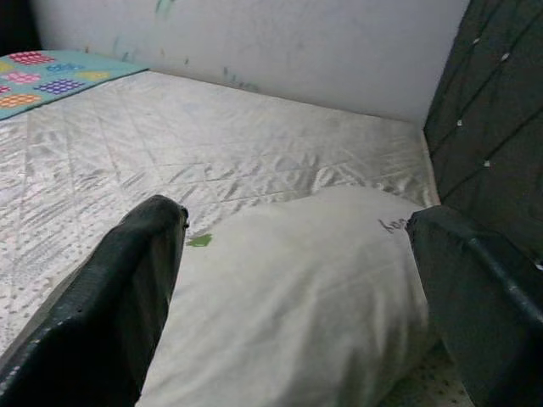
### Estimate depth: point (417, 258). Report lengths in mm. Tell me briefly.
Point (417, 258) is at a depth of 102 mm.

### Is point (170, 261) nearer the camera than point (495, 286) is? Yes or no?
No.

### Under 180 mm from the camera, point (303, 251)? Yes or no?
No.

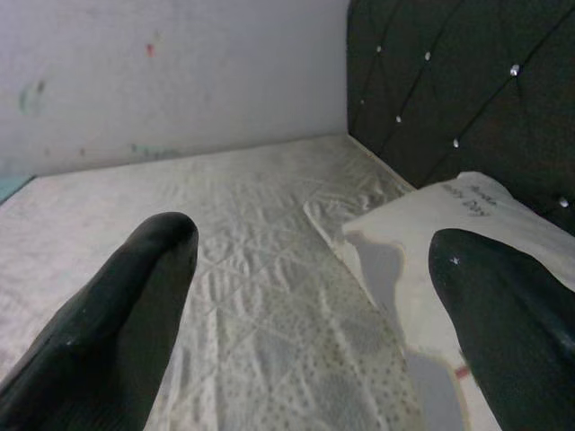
### Estimate depth: point (135, 250). Report lengths in mm. Tell me briefly.
Point (135, 250) is at a depth of 77 mm.

### Is point (45, 228) nearer the camera than point (539, 25) is? Yes or no?
No.

### Under 850 mm from the camera, point (527, 106)? Yes or no?
Yes.

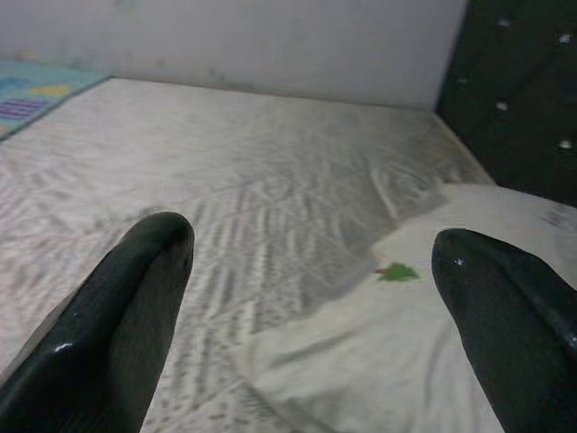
### Estimate depth: point (455, 316). Report lengths in mm. Tell me briefly.
Point (455, 316) is at a depth of 90 mm.

### Is point (409, 267) nearer the camera than point (350, 145) is? Yes or no?
Yes.

### Under 100 mm from the camera, point (110, 312)? Yes or no?
Yes.

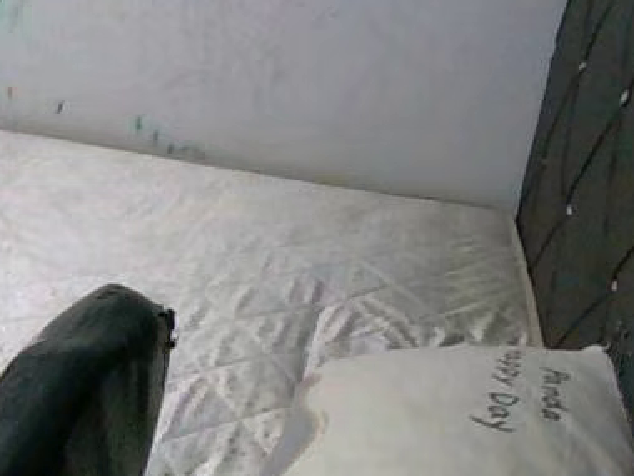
### Estimate depth: point (548, 214). Report lengths in mm. Tell me briefly.
Point (548, 214) is at a depth of 1066 mm.

### Is point (493, 224) nearer the camera than point (261, 321) is? Yes or no?
No.

### Under 1700 mm from the camera, point (224, 269)? Yes or no?
Yes.

